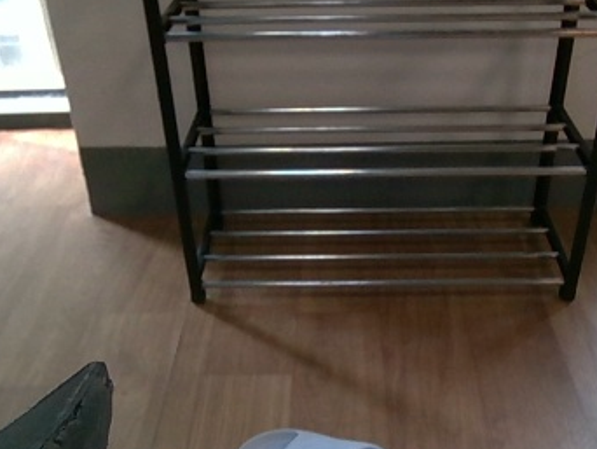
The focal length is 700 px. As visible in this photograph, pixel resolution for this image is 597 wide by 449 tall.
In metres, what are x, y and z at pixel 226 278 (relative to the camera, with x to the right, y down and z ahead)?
(-0.098, 0.075, 0.964)

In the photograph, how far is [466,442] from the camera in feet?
2.336

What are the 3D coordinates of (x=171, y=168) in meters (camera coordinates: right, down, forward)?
(-0.153, -0.068, 0.861)

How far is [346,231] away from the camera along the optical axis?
3.409ft

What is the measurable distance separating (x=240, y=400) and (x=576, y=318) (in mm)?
435

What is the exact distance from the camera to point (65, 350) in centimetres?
85.1

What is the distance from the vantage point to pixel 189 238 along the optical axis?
912 mm

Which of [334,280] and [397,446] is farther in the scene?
[334,280]

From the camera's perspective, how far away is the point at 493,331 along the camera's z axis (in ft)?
2.793

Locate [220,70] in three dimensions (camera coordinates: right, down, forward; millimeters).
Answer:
(-110, -220, 1011)

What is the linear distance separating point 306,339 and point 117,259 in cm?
32.0

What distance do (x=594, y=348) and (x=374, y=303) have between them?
10.91 inches

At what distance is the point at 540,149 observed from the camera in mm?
1034

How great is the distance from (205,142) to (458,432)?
57.8 cm

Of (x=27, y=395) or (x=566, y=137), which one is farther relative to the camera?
(x=566, y=137)

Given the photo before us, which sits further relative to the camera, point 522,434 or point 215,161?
point 215,161

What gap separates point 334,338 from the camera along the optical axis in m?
0.851

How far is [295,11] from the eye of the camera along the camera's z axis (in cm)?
92.5

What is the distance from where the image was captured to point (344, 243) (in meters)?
1.031

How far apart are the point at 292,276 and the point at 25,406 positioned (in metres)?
0.365

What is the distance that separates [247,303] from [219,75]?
0.337 m
